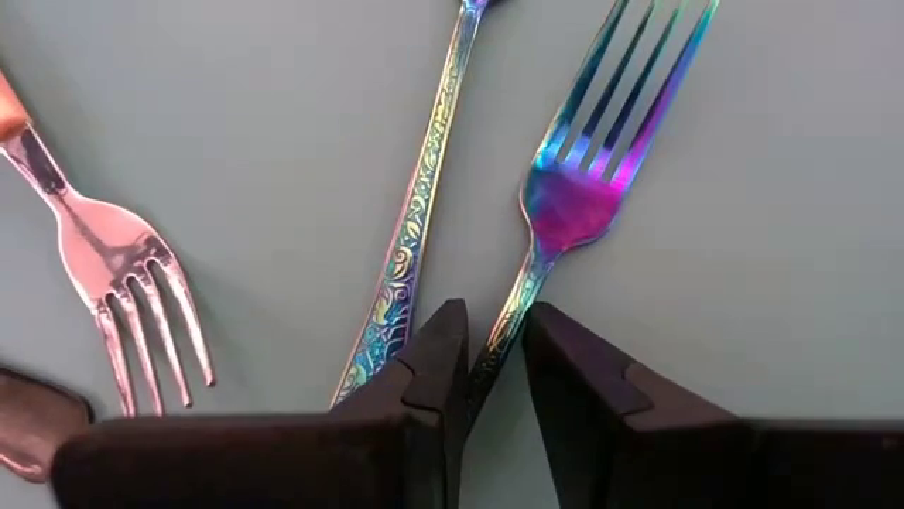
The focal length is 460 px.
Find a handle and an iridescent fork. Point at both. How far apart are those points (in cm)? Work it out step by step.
Handle: at (384, 334), depth ≈ 10.4 cm
Iridescent fork: at (572, 198), depth ≈ 10.7 cm
Difference in the image plane ≈ 5.4 cm
Depth difference = 10.7 − 10.4 = 0.3 cm
Total distance = √(difference in the image plane² + depth difference²) = √(5.4² + 0.3²) = 5.4 cm
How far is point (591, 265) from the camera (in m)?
0.11
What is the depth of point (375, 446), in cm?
3.4
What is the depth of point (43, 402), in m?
0.10
